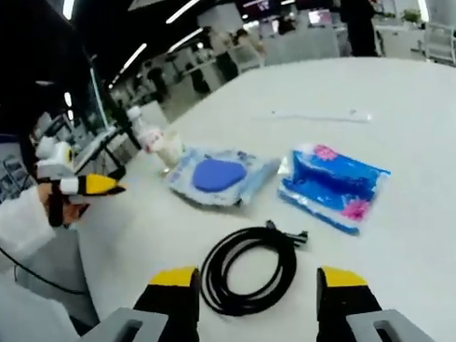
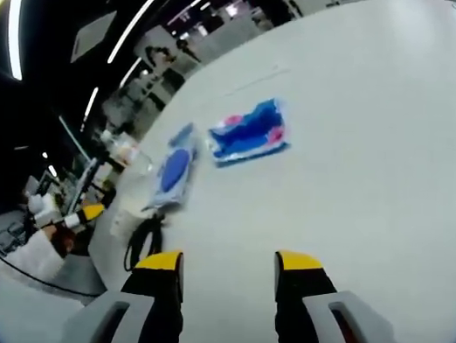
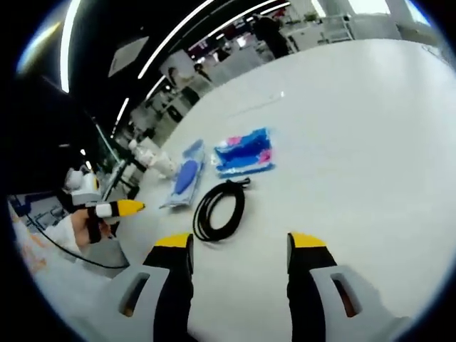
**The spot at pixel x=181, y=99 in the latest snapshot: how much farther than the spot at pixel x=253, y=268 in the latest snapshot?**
139.2 inches

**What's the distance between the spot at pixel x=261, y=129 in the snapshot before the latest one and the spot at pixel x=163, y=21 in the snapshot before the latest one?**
164.2 inches

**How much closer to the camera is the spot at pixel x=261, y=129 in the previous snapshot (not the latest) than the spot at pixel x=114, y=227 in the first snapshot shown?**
5.4 inches

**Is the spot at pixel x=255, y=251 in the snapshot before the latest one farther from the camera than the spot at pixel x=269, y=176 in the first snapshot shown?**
no

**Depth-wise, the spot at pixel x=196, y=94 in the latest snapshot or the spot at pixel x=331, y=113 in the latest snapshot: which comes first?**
the spot at pixel x=331, y=113 in the latest snapshot

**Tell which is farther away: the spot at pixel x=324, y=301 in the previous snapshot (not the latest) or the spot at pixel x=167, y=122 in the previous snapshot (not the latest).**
the spot at pixel x=167, y=122 in the previous snapshot (not the latest)

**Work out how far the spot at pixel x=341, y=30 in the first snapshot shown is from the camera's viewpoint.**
81.7 inches

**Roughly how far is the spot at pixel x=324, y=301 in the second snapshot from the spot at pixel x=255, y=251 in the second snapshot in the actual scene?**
5.1 inches

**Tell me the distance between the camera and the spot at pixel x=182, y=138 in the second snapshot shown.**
16.9 inches

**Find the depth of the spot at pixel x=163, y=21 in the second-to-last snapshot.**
108.0 inches

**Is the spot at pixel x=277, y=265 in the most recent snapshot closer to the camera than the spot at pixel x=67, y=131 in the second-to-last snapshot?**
yes

